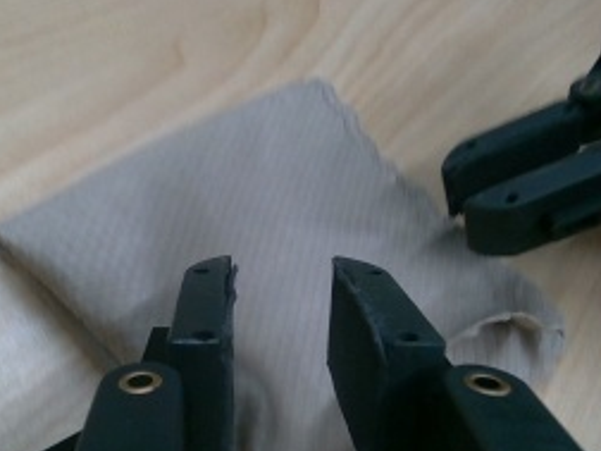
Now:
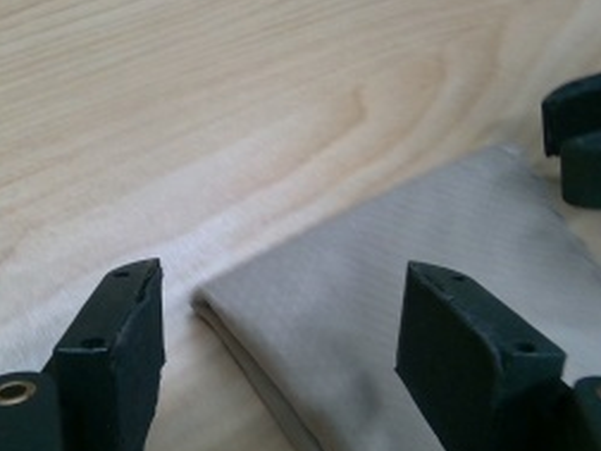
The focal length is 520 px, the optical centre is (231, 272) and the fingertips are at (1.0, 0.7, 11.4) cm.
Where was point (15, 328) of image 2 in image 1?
out of view
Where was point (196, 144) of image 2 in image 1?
[5, 100]
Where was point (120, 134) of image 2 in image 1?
out of view
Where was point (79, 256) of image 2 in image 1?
out of view
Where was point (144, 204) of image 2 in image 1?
out of view
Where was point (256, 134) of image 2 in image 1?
[69, 86]
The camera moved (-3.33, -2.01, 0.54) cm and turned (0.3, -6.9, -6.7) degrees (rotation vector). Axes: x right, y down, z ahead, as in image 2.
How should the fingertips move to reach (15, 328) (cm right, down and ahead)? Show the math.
Match in image 1: out of view, so can't triangulate
Depth by eye ≈ 12.2 cm
Right of the camera = (x - centre x) * depth / focal length = (15 - 231) * 12.2 / 520 = -5.1 cm
Down from the camera = (y - centre y) * depth / focal length = (328 - 272) * 12.2 / 520 = 1.3 cm
Offset = (right, down, depth) - fingertips = (-5.1, 1.3, 12.2) - (1.0, 0.7, 11.4) = (-6.1, 0.6, 0.8) cm
Between the fingers? no
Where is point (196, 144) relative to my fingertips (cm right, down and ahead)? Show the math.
Match in image 1: (5, 100)
Lens distortion: small
Without the rotation = (5, 100) rotated by (-0.3, 6.9, 6.7) degrees = (96, 89)
Shift in x = 96 - 196 = -100 px
Pixels from centre = 96 - 231 = -135 px
Depth = (focal length * move right - pixels from centre * move ahead) / shift = (520 * (-3.33) - (-135) * 0.54) / (-100) = (-1731.6 - (-72.9)) / (-100) = -1658.7 / (-100) = 16.6 cm
Right of the camera = (x - centre x) * depth / focal length = (196 - 231) * 16.6 / 520 = -1.1 cm
Down from the camera = (y - centre y) * depth / focal length = (144 - 272) * 16.6 / 520 = -4.1 cm
Offset = (right, down, depth) - fingertips = (-1.1, -4.1, 16.6) - (1.0, 0.7, 11.4) = (-2.1, -4.8, 5.2) cm
Between the fingers? no
